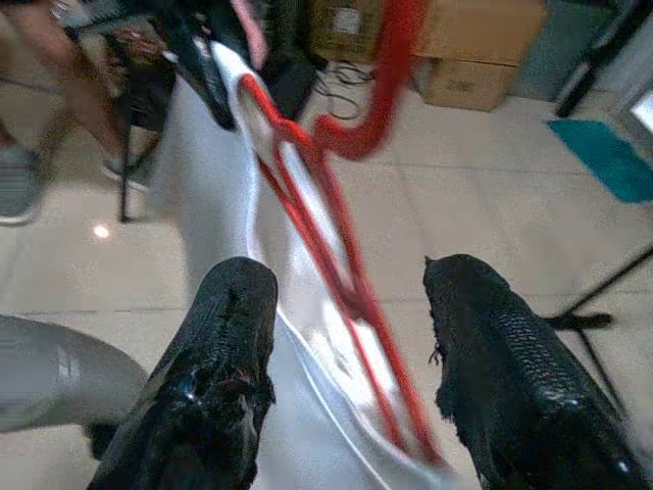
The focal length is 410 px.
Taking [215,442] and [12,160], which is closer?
[215,442]

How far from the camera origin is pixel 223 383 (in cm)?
6.1

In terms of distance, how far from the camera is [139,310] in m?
0.965

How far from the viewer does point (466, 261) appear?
0.103 metres

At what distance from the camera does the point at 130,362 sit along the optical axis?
47.7cm

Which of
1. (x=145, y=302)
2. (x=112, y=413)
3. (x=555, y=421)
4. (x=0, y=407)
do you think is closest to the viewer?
(x=555, y=421)

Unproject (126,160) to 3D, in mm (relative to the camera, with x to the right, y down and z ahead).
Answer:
(-464, -186, 948)

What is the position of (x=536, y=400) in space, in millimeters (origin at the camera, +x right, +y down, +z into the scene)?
(30, 23, 58)

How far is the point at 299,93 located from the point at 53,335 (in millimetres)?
764

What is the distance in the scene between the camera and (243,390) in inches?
2.47

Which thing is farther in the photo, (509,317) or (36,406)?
(36,406)

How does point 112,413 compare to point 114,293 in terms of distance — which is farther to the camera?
point 114,293

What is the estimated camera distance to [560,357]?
0.199 feet

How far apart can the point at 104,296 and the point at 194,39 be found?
2.970 ft

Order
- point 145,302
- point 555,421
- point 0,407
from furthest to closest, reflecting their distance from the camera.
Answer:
point 145,302 > point 0,407 > point 555,421

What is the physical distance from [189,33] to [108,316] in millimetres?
885

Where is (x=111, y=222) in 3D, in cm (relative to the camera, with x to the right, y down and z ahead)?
(-56.9, -5.0, 108.5)

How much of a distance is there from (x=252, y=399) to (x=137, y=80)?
94.7 cm

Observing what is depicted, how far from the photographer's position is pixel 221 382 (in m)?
0.061

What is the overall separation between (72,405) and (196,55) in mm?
346

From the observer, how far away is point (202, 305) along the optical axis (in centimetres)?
7.3

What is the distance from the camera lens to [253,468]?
0.068 m
